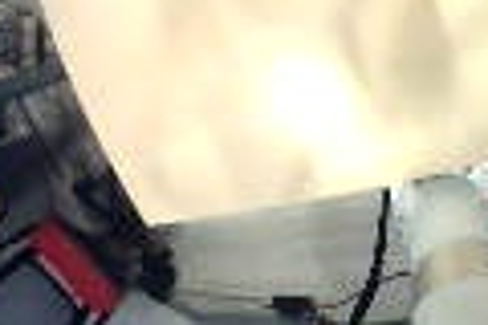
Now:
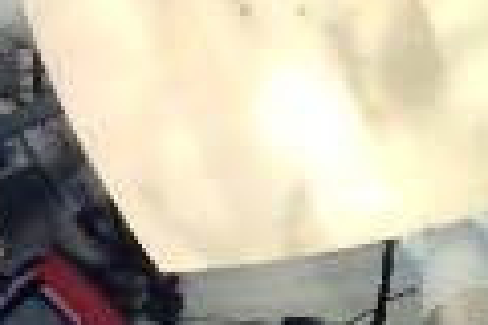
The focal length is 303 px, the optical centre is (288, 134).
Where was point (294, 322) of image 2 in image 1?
[287, 301]
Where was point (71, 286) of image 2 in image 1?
[65, 254]
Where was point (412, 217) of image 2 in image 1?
[406, 172]
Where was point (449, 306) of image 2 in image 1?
[440, 254]
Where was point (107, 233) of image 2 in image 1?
[103, 202]
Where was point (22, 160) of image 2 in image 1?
[22, 128]
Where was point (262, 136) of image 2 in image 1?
[257, 81]
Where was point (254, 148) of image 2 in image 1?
[248, 94]
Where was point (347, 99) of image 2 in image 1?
[344, 44]
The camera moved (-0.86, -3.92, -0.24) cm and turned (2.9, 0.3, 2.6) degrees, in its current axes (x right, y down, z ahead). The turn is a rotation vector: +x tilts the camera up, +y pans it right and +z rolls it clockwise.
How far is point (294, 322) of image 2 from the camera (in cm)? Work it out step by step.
Match in image 1: (287, 301)
Lens distortion: too large to triangulate
Depth ≈ 145.6 cm
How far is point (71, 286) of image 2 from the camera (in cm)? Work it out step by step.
Match in image 1: (65, 254)
Lens distortion: too large to triangulate
Depth ≈ 107.3 cm
